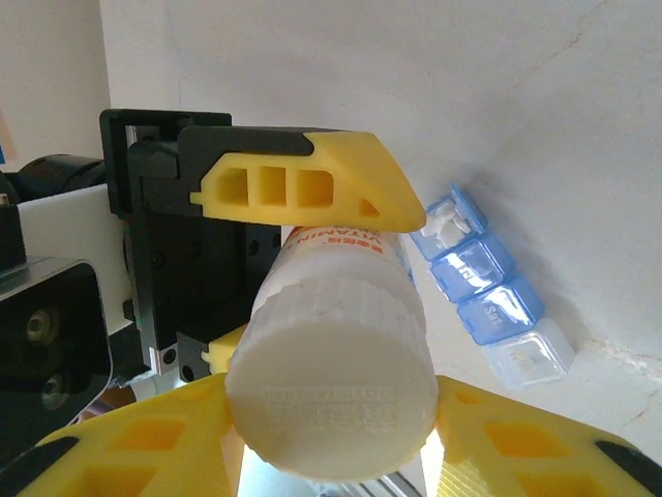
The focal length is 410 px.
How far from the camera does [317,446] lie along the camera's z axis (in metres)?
0.08

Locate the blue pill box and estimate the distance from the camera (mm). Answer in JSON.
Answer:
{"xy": [486, 295], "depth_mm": 226}

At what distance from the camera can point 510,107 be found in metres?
0.21

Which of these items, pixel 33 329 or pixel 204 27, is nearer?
pixel 33 329

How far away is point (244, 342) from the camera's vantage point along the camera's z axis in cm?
7.7

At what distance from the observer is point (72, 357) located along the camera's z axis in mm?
106

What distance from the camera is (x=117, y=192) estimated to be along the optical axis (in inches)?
5.19

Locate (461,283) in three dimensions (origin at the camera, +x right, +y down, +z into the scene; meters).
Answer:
(0.077, 0.020, 0.234)

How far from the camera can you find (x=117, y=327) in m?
0.15

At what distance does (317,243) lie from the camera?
0.331 feet

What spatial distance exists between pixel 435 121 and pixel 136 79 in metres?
0.41

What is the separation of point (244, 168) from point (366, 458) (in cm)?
7.8

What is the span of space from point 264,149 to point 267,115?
0.25 metres

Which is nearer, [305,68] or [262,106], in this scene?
[305,68]

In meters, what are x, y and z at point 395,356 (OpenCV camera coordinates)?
(0.012, 0.020, 0.074)

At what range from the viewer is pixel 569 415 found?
234mm

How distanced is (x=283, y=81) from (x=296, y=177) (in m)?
0.24

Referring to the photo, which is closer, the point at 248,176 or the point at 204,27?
the point at 248,176
